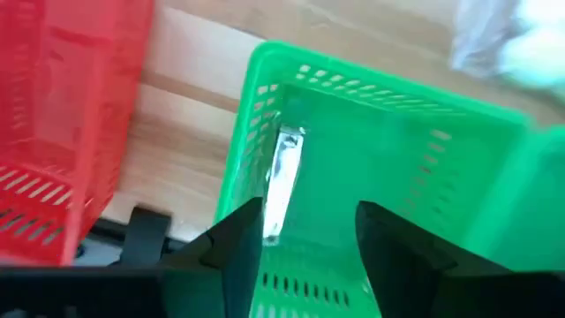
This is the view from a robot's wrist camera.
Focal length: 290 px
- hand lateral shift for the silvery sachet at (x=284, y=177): left by 0.4 in
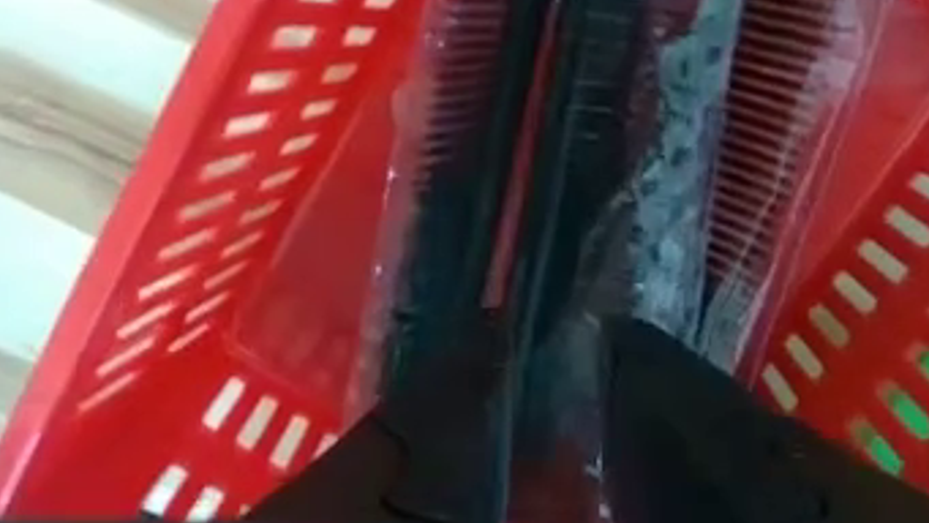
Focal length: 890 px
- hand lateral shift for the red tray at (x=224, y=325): left by 2.3 in
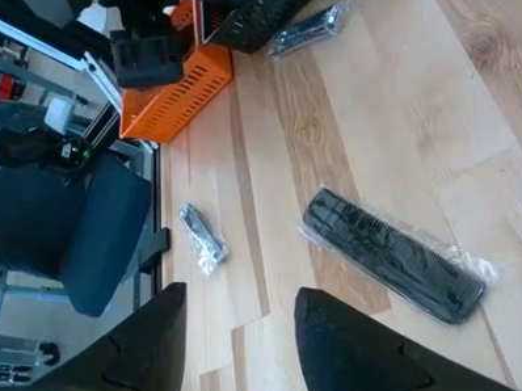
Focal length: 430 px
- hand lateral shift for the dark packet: right by 3.9 in
